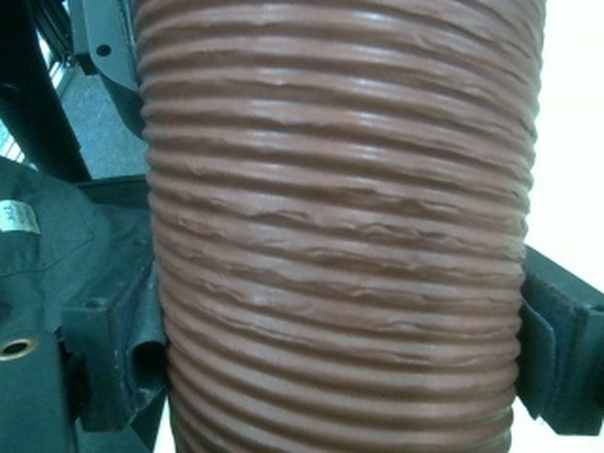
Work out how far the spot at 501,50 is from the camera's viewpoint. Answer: The camera is 6.2 cm from the spot at 501,50.
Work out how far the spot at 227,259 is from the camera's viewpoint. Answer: The camera is 6.1 cm from the spot at 227,259.
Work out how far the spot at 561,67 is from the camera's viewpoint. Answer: The camera is 23.6 cm from the spot at 561,67.
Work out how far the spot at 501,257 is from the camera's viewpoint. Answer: The camera is 6.7 cm from the spot at 501,257.
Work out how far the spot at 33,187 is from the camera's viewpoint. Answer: The camera is 34.7 cm from the spot at 33,187.
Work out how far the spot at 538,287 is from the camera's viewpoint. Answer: The camera is 7.7 cm from the spot at 538,287.
